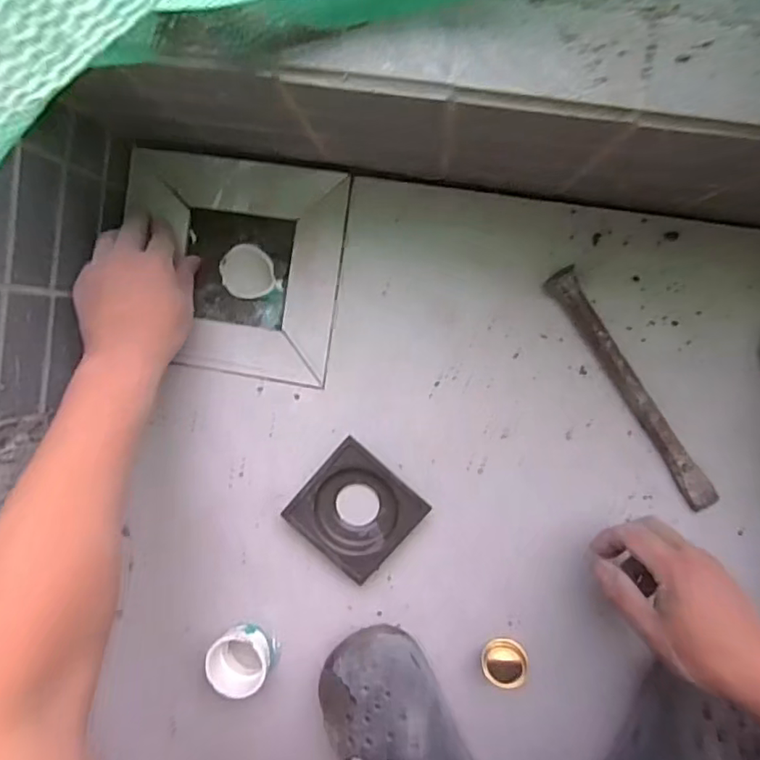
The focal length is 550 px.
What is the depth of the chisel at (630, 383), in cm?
47.6
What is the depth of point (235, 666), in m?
0.493
